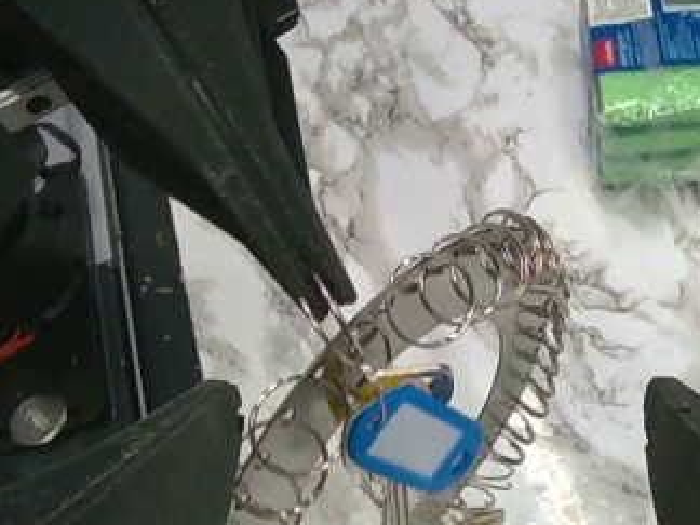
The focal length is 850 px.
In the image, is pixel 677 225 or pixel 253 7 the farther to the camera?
pixel 677 225

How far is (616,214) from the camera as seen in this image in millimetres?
471

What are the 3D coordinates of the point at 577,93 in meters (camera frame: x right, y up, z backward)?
(0.146, 0.108, -0.532)

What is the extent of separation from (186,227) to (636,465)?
302 mm

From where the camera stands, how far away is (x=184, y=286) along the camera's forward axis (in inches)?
20.26

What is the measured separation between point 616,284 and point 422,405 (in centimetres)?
28.1

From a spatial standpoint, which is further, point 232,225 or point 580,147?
point 580,147

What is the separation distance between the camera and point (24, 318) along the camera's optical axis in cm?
49.6

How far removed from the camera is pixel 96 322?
19.59 inches

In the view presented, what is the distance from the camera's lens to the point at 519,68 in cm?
55.9

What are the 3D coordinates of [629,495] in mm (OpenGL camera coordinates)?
(129, -108, -377)

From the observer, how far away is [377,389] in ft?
0.618

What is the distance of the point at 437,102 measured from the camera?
55.6 cm

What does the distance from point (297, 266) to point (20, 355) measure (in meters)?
0.359

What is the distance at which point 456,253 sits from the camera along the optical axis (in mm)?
202

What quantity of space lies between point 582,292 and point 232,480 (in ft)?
1.085

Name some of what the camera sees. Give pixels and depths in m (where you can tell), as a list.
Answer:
- blue-headed key (409, 439): 0.197 m
- keyring (502, 286)

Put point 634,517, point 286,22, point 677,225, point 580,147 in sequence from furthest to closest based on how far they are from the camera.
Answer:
point 580,147, point 677,225, point 634,517, point 286,22
